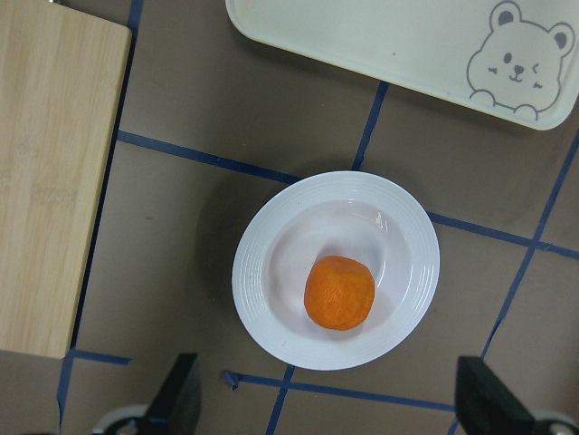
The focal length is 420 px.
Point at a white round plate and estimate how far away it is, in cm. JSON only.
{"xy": [358, 217], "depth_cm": 44.0}
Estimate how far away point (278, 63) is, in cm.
40.4
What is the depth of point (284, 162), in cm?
43.1
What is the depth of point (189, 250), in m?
0.439
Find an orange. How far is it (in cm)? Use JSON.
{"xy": [338, 296], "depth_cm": 40.4}
